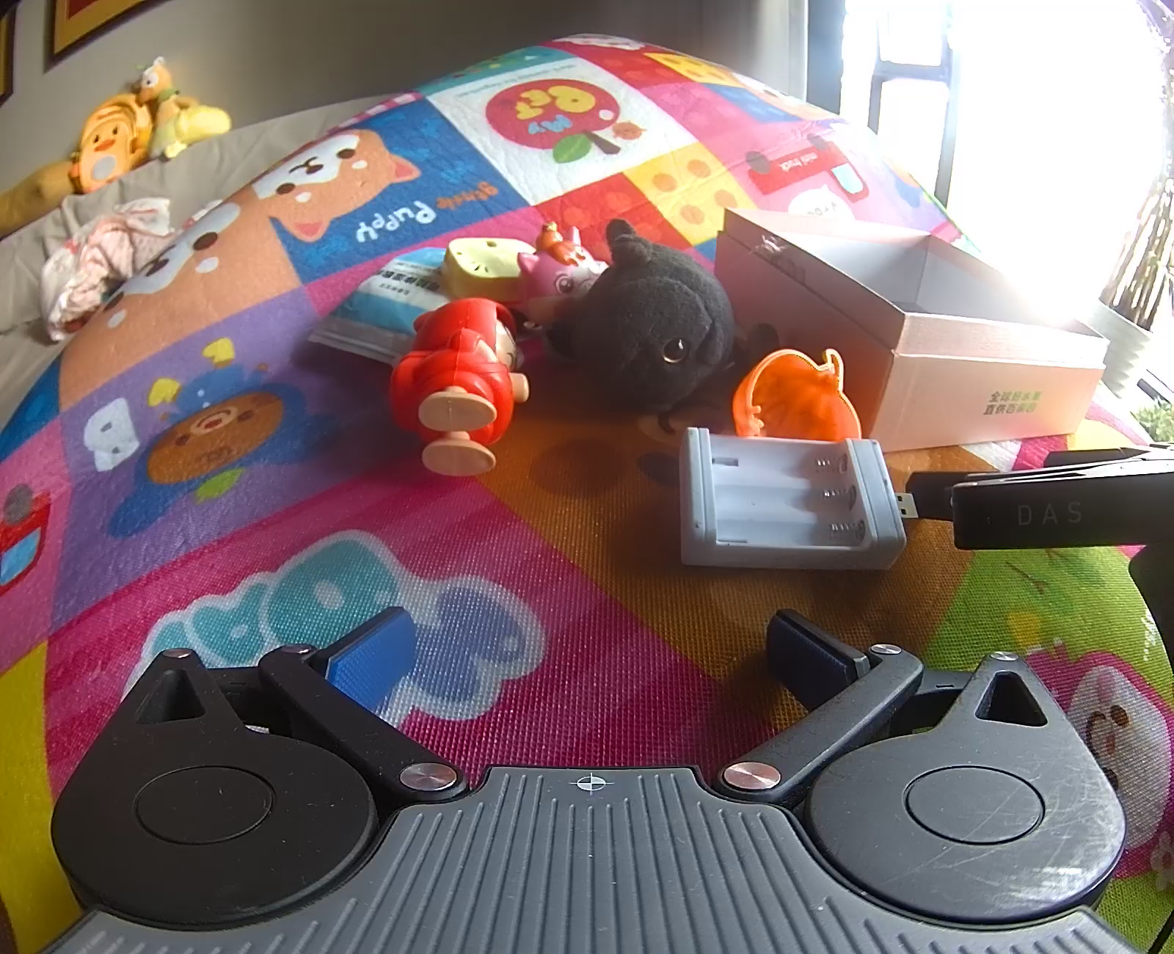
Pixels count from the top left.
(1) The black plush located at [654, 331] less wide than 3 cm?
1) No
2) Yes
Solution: 1) No
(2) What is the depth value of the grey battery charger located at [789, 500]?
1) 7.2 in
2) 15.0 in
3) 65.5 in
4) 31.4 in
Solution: 1) 7.2 in
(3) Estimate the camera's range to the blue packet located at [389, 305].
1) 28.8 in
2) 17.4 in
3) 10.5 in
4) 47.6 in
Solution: 3) 10.5 in
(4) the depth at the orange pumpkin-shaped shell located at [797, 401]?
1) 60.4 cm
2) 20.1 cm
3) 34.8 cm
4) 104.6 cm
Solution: 2) 20.1 cm
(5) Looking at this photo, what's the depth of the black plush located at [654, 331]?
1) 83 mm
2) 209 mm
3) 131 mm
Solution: 2) 209 mm
